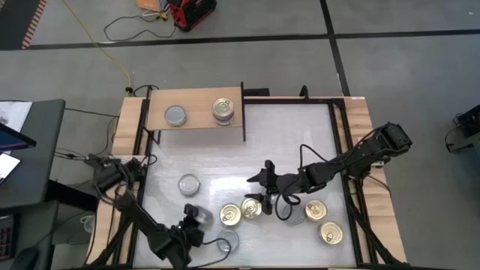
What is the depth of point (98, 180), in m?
0.646
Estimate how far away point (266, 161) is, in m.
0.847
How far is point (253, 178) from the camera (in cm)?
86.3
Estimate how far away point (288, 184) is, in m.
0.694
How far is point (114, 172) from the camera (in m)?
0.657
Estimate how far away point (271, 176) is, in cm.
76.5
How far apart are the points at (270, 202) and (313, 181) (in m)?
0.155
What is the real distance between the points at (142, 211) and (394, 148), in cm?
73.3
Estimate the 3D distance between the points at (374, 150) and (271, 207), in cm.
35.2
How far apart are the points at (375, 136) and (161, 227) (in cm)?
68.0
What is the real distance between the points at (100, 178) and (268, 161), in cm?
52.1
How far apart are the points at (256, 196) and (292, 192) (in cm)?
16.3
